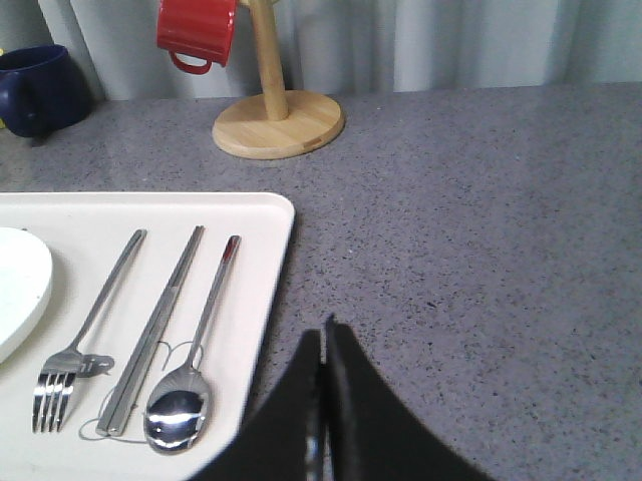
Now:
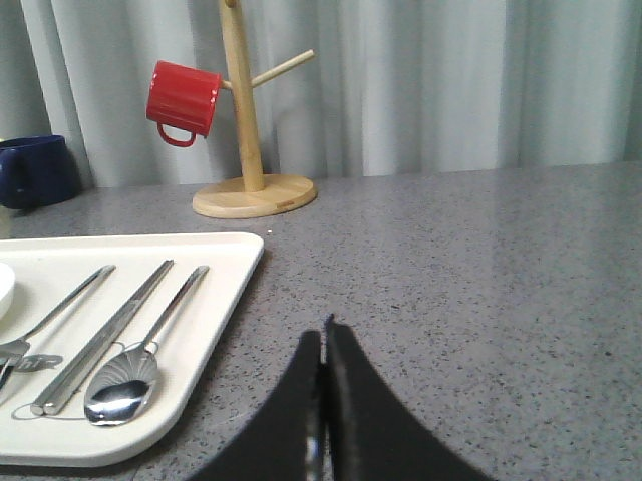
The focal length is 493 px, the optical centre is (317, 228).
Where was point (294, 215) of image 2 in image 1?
[322, 157]
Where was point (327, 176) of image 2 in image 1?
[354, 91]
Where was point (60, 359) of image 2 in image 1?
[112, 362]
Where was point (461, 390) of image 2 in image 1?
[496, 424]
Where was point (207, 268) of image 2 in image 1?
[239, 239]
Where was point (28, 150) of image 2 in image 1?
[34, 72]
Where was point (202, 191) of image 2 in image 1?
[222, 118]
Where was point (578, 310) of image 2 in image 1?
[616, 318]
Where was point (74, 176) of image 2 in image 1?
[83, 90]
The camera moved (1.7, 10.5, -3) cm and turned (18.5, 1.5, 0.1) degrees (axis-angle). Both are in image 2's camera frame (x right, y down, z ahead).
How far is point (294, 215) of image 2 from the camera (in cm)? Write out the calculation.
Same point in image 1: (322, 157)
Lens distortion: small
Corrected for the turn = (322, 157) rotated by (-18.5, -1.5, -0.1) degrees = (309, 318)
Parallax in y = 318 − 215 = 103 px
Pixels from centre = 318 − 228 = 90 px
Depth = (focal length × move down − pixels from centre × move ahead) ÷ parallax = (493 × 10.5 − 90 × (-3)) ÷ 103 = (5176.5 − (-270)) ÷ 103 = 5446.5 ÷ 103 = 52.9 cm
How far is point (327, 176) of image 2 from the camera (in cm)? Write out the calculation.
Same point in image 1: (354, 91)
Lens distortion: small
Corrected for the turn = (354, 91) rotated by (-18.5, -1.5, -0.1) degrees = (340, 254)
Parallax in y = 254 − 176 = 78 px
Pixels from centre = 254 − 228 = 26 px
Depth = (focal length × move down − pixels from centre × move ahead) ÷ parallax = (493 × 10.5 − 26 × (-3)) ÷ 78 = (5176.5 − (-78)) ÷ 78 = 5254.5 ÷ 78 = 67.4 cm
